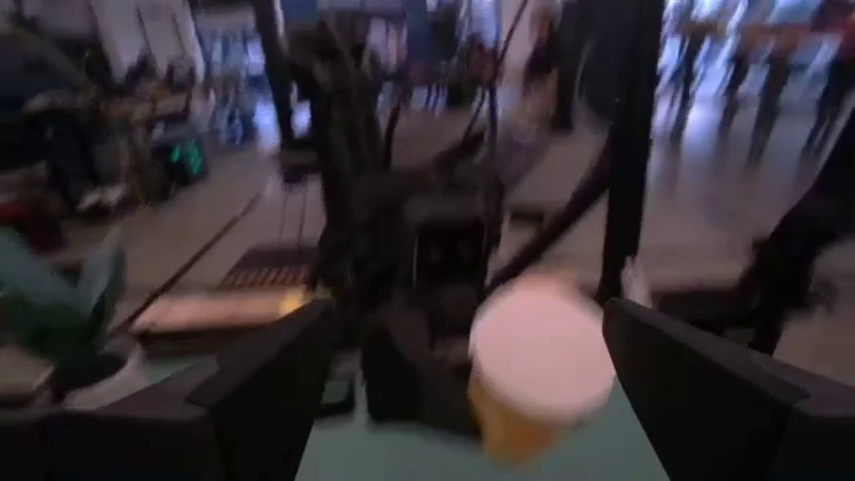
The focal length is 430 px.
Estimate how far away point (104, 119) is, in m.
3.488
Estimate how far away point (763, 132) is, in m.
3.541
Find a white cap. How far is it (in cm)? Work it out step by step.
Position in the image: (541, 360)
Edges: (525, 282), (555, 421)
Span in pixels = √((555 - 525)² + (421 - 282)²) = 142 px
True span ≈ 4.2 cm
Distance = focal length × true span / span in pixels = 430 × 4.2 / 142 = 12.7 cm
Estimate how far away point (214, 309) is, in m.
0.682
